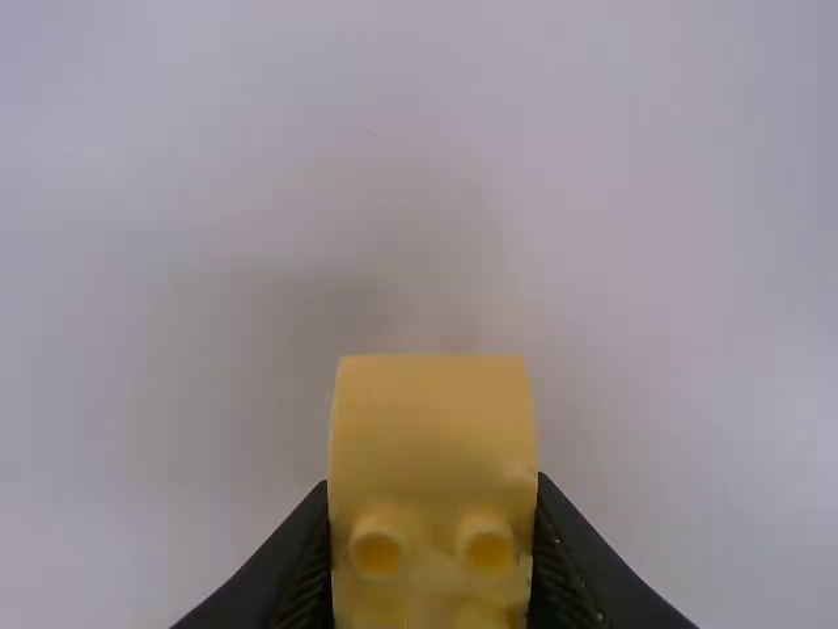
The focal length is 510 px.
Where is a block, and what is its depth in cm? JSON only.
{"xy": [435, 448], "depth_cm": 8.0}
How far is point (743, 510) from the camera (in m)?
0.126
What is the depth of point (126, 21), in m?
0.110
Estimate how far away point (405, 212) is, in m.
0.116
